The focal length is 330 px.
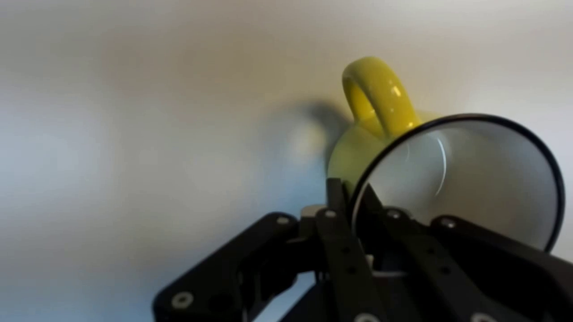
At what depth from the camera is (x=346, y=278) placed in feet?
0.28

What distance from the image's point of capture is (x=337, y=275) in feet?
0.28

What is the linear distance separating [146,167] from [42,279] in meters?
0.11

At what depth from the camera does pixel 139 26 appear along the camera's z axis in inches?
7.06

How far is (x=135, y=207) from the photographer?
20.8cm

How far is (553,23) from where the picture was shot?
0.18 metres

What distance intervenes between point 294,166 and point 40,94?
152 millimetres

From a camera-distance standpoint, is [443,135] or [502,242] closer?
[502,242]

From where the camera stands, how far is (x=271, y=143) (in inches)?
7.81

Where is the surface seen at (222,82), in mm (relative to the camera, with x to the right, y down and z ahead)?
(-38, -46, 188)

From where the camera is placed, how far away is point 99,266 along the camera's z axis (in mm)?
219

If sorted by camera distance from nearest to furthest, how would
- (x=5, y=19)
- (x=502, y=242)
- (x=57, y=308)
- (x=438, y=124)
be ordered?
(x=502, y=242) < (x=438, y=124) < (x=5, y=19) < (x=57, y=308)

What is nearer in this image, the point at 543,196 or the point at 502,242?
the point at 502,242

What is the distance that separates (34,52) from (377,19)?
190 mm

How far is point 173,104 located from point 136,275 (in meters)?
0.12

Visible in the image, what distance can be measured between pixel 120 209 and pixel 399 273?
176 millimetres

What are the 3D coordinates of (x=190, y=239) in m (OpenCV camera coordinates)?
(-0.064, 0.050, 0.215)

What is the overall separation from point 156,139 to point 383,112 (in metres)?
0.13

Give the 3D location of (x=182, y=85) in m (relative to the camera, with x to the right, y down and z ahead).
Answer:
(-0.060, -0.044, 0.188)

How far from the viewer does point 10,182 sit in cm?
20.2

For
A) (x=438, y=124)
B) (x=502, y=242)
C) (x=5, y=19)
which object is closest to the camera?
(x=502, y=242)

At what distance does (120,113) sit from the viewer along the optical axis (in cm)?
19.2

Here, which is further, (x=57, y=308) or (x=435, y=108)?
(x=57, y=308)
